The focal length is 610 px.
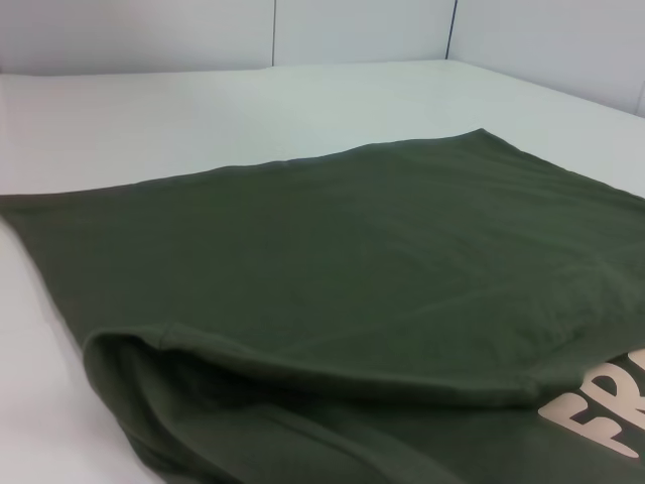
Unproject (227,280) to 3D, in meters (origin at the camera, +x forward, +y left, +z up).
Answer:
(0.391, 0.056, -0.022)

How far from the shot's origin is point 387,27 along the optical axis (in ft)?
3.533

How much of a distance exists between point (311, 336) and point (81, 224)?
20.4 cm

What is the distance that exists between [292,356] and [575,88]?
851 millimetres

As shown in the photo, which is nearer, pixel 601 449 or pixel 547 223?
pixel 601 449

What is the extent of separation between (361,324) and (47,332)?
173mm

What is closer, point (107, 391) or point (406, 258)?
point (107, 391)

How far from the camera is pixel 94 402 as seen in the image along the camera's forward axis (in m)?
0.290

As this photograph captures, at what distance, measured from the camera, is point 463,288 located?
0.408 m

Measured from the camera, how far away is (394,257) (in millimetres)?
440

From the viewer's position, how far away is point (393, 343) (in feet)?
1.134

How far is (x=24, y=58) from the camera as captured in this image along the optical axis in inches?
31.40

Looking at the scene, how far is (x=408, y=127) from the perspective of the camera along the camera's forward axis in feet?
2.452

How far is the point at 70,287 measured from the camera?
369mm

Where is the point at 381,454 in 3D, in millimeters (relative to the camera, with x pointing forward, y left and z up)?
(265, -28, -89)

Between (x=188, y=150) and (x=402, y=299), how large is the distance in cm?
31.1

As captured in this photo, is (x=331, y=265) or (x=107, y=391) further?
(x=331, y=265)
